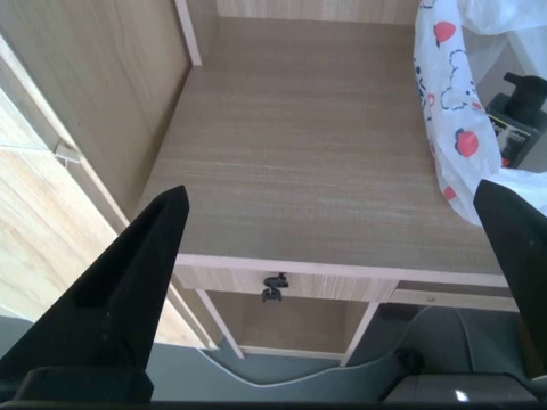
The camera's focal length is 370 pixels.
Find the depth of the surface at (292,26).
1: 35.6 cm
2: 116.6 cm
3: 64.4 cm
4: 210.9 cm
Answer:
3
Is the surface at (2,320) at less than 160 cm from the camera?
1: Yes
2: No
Answer:
1
what's the gap in depth from the surface at (452,207) to the surface at (130,198)
1: 7.1 cm
2: 10.5 cm
3: 22.8 cm
4: 15.5 cm
Answer:
1
Find the depth of the surface at (459,311).
1: 103.0 cm
2: 46.9 cm
Answer:
1
Can you estimate how far the surface at (537,39) is from the surface at (2,320)?
1: 148.8 cm
2: 35.2 cm
3: 72.4 cm
Answer:
1
Please determine how far apart the surface at (292,26) and the surface at (459,311) are.
1: 562.9 cm
2: 164.4 cm
3: 304.2 cm
4: 88.9 cm
Answer:
4
